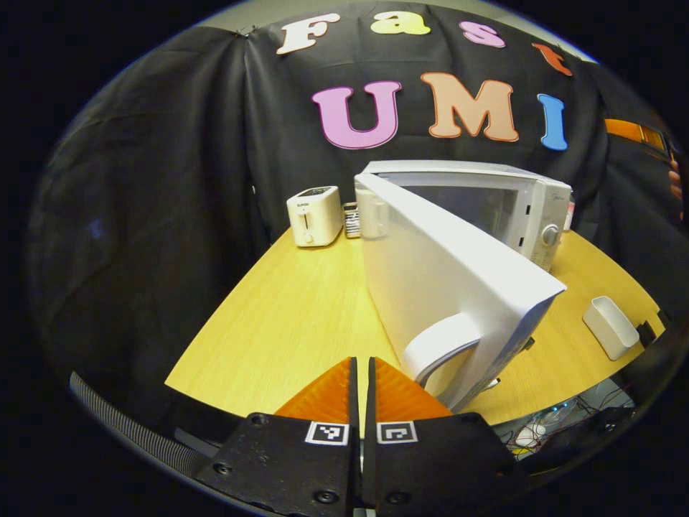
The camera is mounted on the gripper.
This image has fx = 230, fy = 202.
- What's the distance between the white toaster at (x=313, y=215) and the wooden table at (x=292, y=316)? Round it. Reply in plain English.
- My estimate is 0.32 m.
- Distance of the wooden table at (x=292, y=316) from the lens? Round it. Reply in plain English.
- 0.39 m from the camera.
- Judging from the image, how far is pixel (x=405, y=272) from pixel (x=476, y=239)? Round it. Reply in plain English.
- Just about 0.08 m.
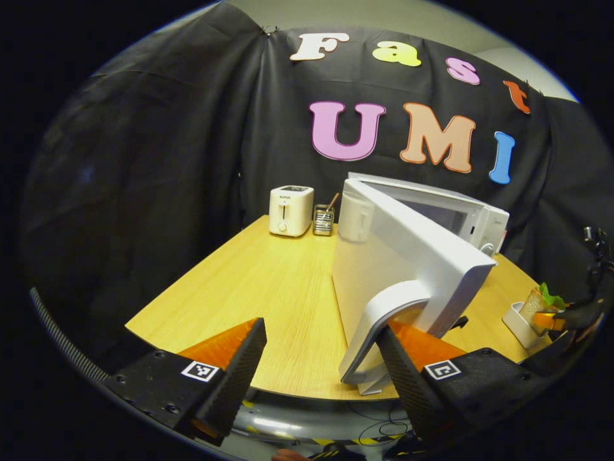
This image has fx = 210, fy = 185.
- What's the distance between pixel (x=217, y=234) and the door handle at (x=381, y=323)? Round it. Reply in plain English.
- My estimate is 0.79 m.
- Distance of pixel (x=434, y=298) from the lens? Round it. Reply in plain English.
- 0.10 m from the camera.
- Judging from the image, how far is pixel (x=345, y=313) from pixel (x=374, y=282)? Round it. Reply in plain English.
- Just about 0.13 m.
